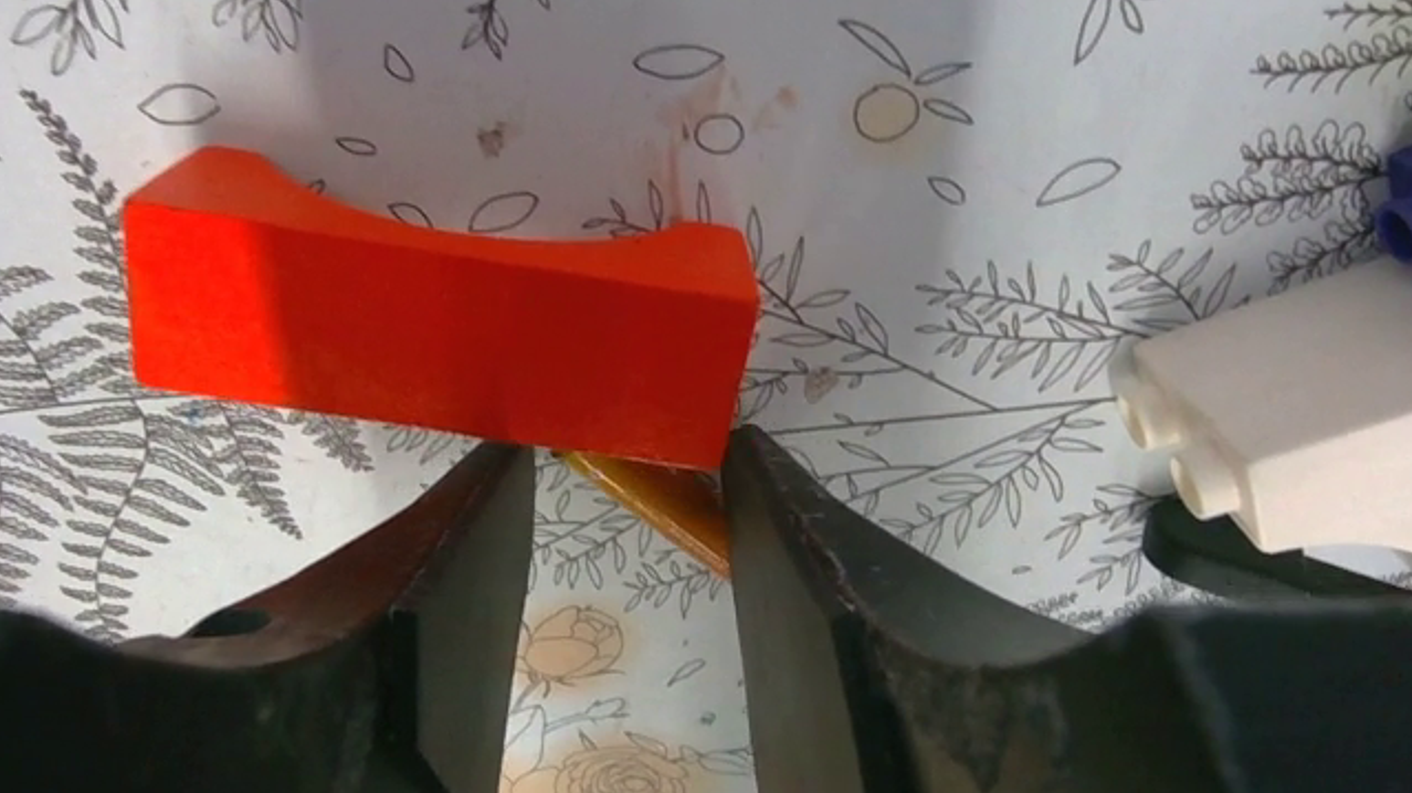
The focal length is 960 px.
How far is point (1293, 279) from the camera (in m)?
0.14
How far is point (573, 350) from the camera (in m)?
0.12
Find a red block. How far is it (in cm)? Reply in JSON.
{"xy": [314, 305], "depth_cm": 11.4}
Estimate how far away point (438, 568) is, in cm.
8.7
